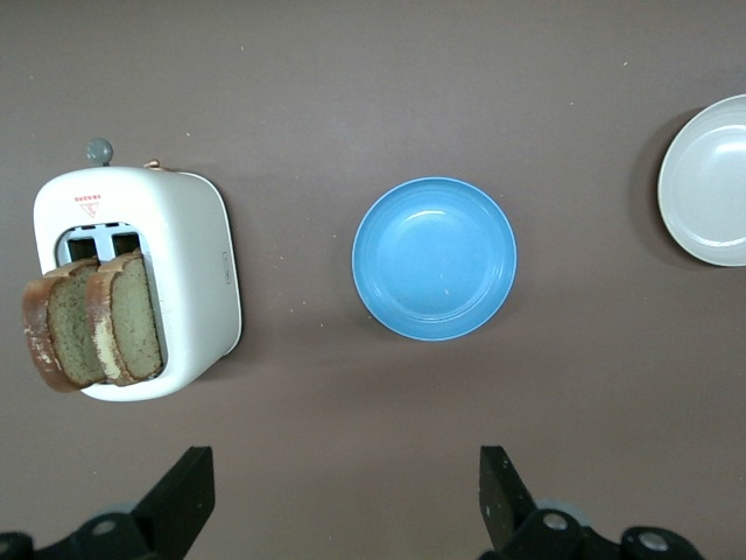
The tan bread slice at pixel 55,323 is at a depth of 0.355 meters.
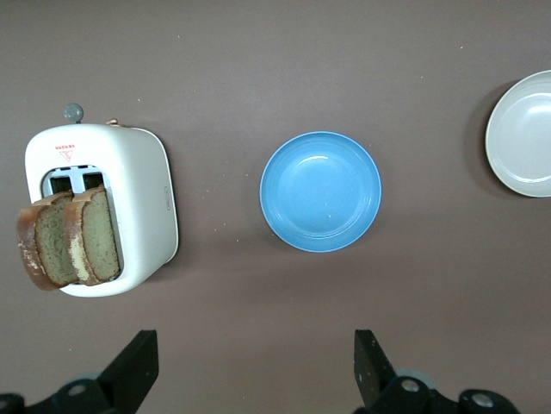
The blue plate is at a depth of 0.561 meters.
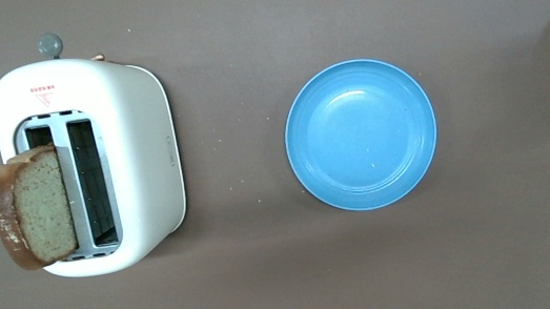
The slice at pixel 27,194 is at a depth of 0.353 meters.
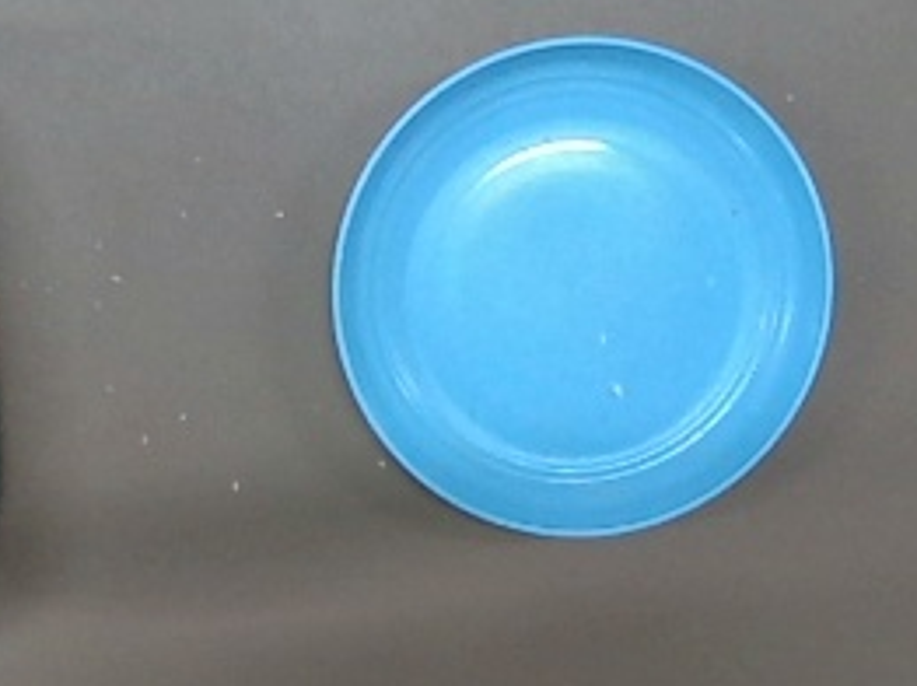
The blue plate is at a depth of 0.552 meters.
